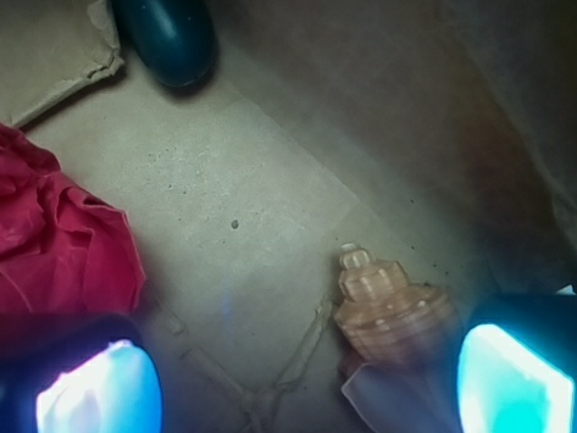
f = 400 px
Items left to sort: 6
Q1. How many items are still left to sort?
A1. 6 items

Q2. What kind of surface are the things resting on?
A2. They are on a pale, greyish-beige surface with some creases and small dark specks.

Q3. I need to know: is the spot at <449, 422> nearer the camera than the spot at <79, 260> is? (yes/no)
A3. No

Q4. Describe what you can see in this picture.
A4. A tan spiral shell sits at the lower right, and crumpled pinkish-red material is at the left edge. At the top left there is a rounded dark teal object beside a beige piece with a rough edge. Two gripper fingertips glow blue-white at the bottom corners.

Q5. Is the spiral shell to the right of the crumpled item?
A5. Yes, it is.

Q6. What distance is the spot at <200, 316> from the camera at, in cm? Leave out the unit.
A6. 11.7

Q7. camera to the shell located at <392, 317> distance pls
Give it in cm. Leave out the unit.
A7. 9.7

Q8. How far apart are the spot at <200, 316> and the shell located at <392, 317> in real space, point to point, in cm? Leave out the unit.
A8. 5.4

